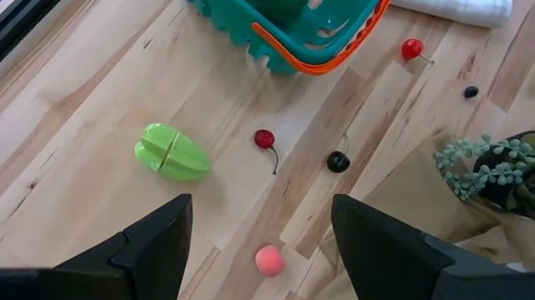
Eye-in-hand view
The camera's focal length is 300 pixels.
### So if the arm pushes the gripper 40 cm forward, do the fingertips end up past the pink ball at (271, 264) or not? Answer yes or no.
Yes

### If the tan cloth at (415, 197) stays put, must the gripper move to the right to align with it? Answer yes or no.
Yes

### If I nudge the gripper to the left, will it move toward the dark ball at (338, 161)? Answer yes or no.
No

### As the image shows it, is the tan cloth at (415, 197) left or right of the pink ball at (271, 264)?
right

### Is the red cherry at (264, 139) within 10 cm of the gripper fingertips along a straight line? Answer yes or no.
No

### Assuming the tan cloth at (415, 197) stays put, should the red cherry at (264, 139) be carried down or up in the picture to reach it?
down

